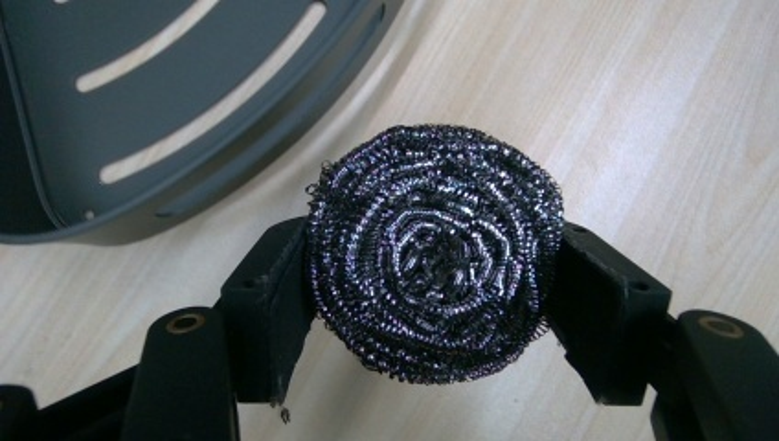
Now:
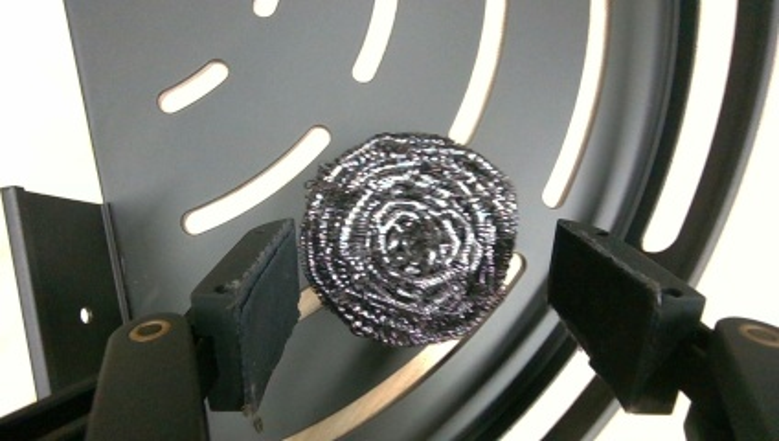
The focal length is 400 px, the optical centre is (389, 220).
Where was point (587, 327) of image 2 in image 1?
on the gripper
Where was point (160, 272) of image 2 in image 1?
[36, 33]
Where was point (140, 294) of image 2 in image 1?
[21, 50]
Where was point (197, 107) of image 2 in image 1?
out of view
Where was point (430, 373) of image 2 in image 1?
[253, 97]
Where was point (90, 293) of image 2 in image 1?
out of view
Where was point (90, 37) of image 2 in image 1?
out of view
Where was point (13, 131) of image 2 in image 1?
out of view
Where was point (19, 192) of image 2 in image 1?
out of view
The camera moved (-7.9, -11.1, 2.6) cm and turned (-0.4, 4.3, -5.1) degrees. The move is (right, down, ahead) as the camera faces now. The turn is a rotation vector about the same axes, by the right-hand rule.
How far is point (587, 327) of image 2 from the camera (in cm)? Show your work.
Same point in image 1: it moves with the camera, so can't triangulate
Depth ≈ 8.5 cm
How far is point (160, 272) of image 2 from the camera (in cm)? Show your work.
Same point in image 1: (36, 33)
Lens distortion: small
With the camera's turn undone = (36, 33) rotated by (0.4, -4.3, 5.1) degrees = (-3, -19)
Shift in y = -19 - 272 = -291 px
Pixels from centre = -19 - 220 = -239 px
Depth = (focal length · move down - pixels from centre · move ahead) / shift = (400 · (-11.1) - (-239) · 2.6) / (-291) = (-4440 - (-621.4)) / (-291) = -3818.6 / (-291) = 13.1 cm
